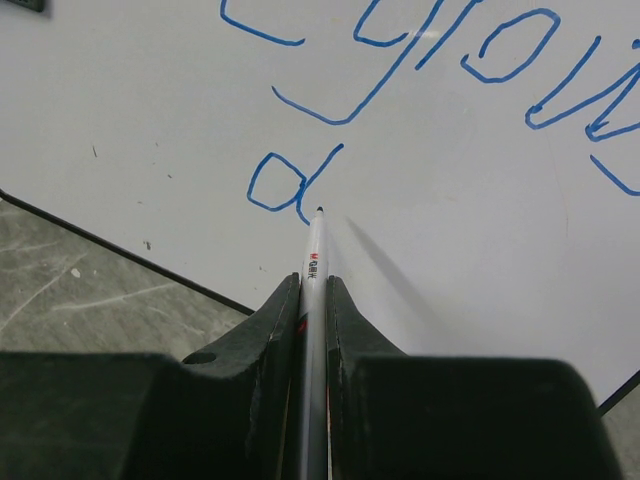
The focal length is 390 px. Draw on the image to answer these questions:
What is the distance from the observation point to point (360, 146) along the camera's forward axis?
19.5 cm

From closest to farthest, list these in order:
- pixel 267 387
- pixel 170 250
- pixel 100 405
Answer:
pixel 100 405 < pixel 267 387 < pixel 170 250

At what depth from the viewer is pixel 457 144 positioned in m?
0.185

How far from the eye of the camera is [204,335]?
0.284m

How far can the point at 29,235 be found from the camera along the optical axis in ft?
0.993

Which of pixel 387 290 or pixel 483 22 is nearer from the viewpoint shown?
pixel 483 22

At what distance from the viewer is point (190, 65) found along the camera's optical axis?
0.644 feet

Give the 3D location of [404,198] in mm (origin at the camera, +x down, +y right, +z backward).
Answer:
(-20, 39, -201)

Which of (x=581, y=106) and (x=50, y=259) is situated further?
(x=50, y=259)

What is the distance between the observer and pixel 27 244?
0.991 ft

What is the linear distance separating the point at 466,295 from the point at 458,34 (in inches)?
5.09

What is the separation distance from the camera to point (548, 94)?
17.0 centimetres

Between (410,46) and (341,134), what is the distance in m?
0.050

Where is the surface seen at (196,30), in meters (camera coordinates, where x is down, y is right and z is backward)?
(-0.100, -0.064, -0.189)

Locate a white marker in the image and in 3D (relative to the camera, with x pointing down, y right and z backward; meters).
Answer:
(316, 250), at (0.005, -0.005, -0.159)

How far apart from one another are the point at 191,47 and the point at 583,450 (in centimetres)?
21.4

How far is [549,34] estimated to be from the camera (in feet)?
0.529

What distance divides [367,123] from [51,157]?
7.53 inches
